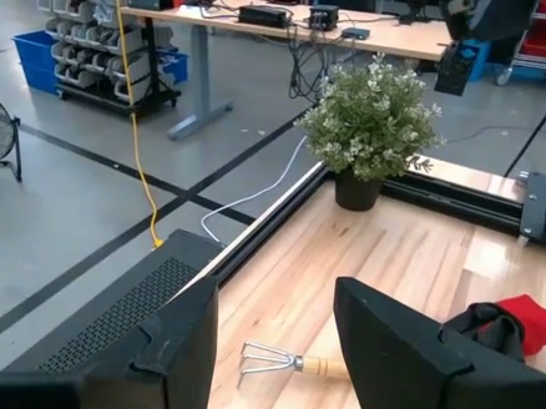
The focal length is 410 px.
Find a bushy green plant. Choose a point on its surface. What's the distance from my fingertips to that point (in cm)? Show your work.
Where the fingertips would meet: pixel (280, 298), depth ≈ 11.0 cm
Bushy green plant: pixel (370, 119), depth ≈ 52.8 cm
Forward = object depth − fingertip depth = 52.8 − 11.0 = 41.8 cm
Right of the fingertips ≈ 15.8 cm
Down from the fingertips ≈ -16.2 cm
Total distance = √(forward² + right² + down²) = √(41.8² + 15.8² + (-16.2)²) = 47.5 cm
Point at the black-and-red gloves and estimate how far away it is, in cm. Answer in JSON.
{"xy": [509, 326], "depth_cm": 39.5}
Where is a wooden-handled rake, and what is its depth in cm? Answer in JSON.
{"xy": [286, 363], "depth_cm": 40.5}
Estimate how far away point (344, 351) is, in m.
0.10
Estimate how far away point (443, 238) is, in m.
0.59
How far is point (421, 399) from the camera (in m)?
0.06
